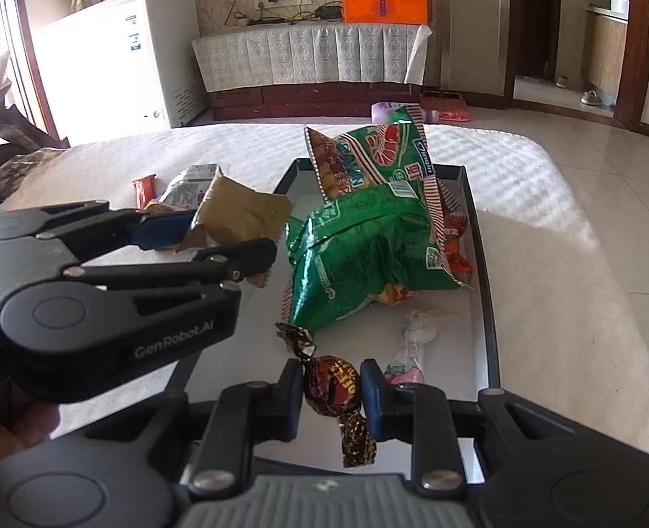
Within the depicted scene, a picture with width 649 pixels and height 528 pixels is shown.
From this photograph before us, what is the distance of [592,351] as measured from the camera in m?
0.22

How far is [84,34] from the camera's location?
1.55m

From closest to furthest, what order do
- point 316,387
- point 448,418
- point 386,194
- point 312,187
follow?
point 448,418 < point 316,387 < point 386,194 < point 312,187

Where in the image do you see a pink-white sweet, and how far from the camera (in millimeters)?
[411, 348], 236 millimeters

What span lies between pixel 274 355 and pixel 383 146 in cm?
18.2

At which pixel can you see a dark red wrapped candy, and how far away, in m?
(331,383), 0.122 m

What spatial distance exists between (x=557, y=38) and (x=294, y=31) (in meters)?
2.36

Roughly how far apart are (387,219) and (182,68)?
2.09 metres

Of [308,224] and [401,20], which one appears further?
[401,20]

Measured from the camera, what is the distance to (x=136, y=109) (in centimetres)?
183.2

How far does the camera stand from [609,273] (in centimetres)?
27.9

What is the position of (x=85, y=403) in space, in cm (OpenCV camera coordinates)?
(-17.2, 9.9, 22.9)

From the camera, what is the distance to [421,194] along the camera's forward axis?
276mm

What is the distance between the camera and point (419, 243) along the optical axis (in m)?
0.23

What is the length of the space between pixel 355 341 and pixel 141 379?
153mm

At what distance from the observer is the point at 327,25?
1607mm

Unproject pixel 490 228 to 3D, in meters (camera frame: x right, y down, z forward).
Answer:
(0.157, -0.035, 0.346)

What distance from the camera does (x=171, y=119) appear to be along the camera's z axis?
184.1cm

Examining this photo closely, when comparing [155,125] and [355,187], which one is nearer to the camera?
[355,187]
